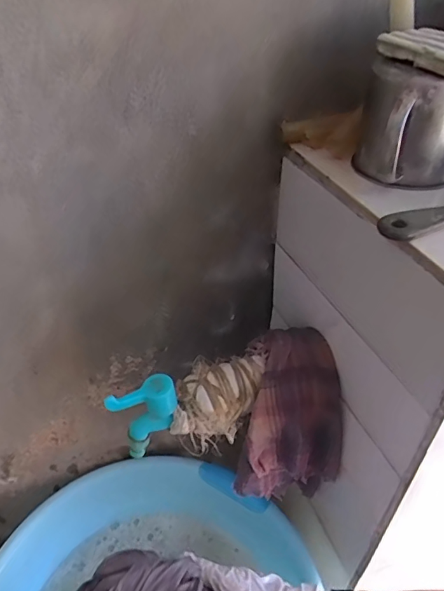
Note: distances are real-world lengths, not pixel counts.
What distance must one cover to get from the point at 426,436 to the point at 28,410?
46.8 cm

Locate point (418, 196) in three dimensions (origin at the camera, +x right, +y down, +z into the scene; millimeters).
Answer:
(165, -83, 378)

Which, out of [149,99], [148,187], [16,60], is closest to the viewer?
[16,60]

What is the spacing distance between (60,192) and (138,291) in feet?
0.494

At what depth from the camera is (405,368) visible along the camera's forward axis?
363mm

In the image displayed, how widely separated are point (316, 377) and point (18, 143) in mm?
350

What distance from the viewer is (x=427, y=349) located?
0.337 m

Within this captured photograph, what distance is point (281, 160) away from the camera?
46.6 cm

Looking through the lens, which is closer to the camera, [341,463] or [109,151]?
[109,151]

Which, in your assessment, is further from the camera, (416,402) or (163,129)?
(163,129)

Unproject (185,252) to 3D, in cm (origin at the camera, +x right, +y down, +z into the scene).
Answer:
(-4.2, -4.9, 51.6)

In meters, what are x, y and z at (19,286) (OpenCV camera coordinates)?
(-0.208, -0.009, 0.464)

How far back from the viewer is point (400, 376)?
1.215 ft

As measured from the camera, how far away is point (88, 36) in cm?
35.3

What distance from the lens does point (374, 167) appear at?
37.1cm

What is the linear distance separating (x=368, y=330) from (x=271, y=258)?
185 mm

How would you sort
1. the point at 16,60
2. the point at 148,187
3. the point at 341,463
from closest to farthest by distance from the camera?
the point at 16,60
the point at 148,187
the point at 341,463

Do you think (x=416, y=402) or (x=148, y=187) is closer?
(x=416, y=402)

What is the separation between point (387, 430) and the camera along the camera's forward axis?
1.353 ft

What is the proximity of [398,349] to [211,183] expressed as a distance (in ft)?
0.787

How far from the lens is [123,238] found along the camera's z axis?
1.581 feet

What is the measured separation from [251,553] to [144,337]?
1.279 ft

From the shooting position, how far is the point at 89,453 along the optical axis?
26.63 inches
